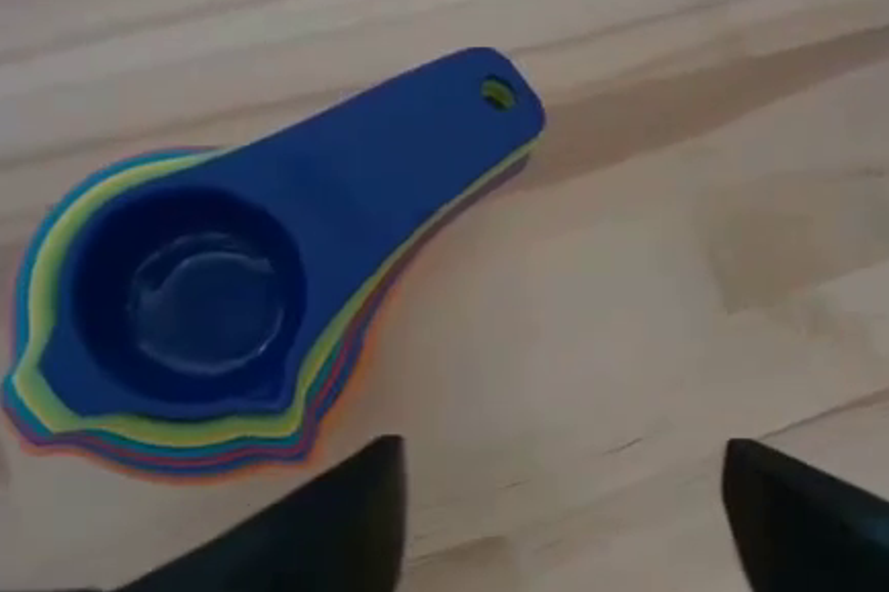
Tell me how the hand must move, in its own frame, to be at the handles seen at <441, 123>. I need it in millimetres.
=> 30 mm to the left, 54 mm up, 83 mm forward.
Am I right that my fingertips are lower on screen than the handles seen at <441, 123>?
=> Yep.
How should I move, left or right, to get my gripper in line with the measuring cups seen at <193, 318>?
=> Left.
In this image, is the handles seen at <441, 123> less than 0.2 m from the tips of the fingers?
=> Yep.
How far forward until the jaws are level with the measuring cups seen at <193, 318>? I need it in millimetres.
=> 55 mm.
